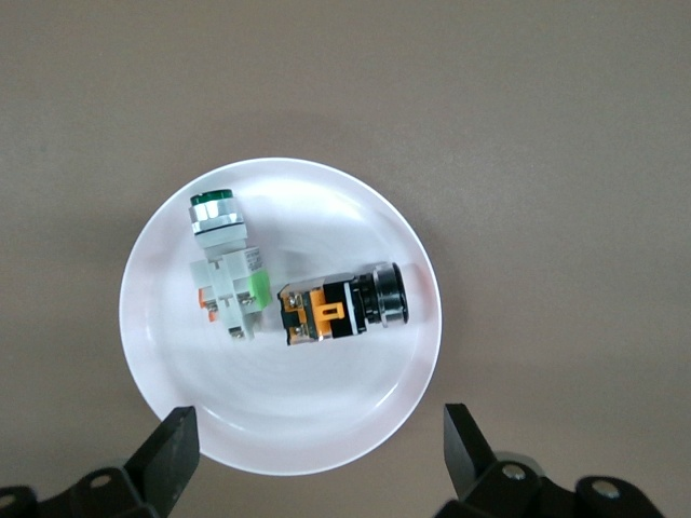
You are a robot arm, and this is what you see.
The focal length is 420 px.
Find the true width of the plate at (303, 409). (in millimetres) ~187 millimetres.
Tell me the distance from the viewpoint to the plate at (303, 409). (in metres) ~0.262 metres.
